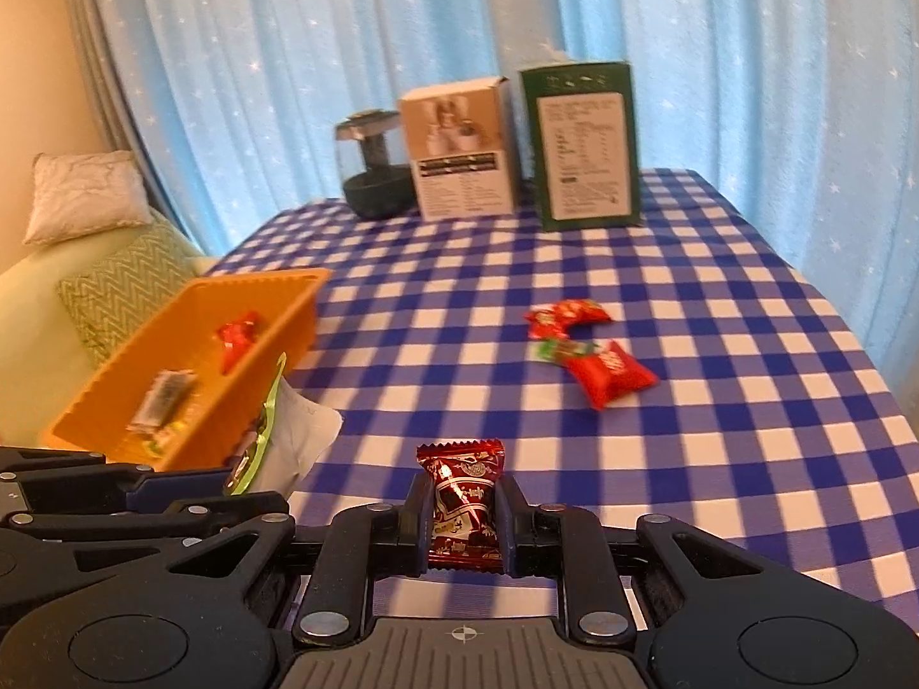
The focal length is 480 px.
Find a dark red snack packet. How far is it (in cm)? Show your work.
Location: (608, 373)
Edges: (601, 350), (622, 395)
Apparent size = √((622 - 601)² + (395 - 350)²) = 50 px
True size ≈ 3.5 cm
Distance = focal length × true size / apparent size = 480 × 3.5 / 50 = 33.6 cm
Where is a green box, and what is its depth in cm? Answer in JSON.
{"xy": [583, 103], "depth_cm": 44.8}
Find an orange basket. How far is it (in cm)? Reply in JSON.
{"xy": [218, 410], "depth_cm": 31.4}
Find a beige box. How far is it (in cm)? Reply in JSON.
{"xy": [459, 126], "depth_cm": 56.1}
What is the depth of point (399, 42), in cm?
75.6
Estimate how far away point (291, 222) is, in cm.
79.4
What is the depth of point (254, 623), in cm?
5.4
